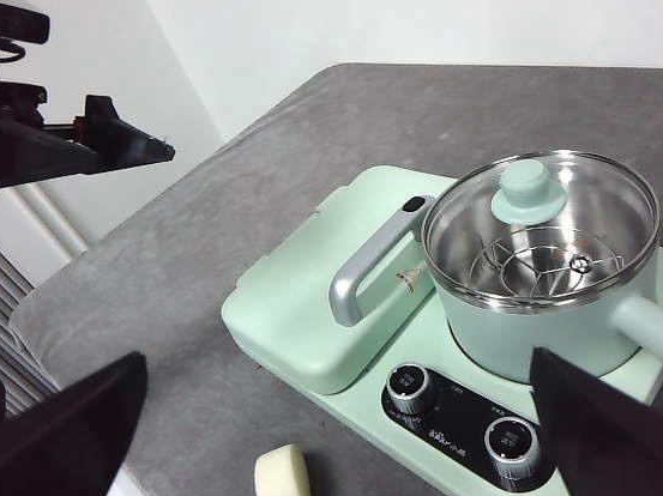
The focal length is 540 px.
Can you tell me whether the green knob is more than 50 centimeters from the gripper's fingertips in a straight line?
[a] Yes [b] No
[b] No
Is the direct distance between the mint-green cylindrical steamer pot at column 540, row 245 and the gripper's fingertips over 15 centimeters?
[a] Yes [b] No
[a] Yes
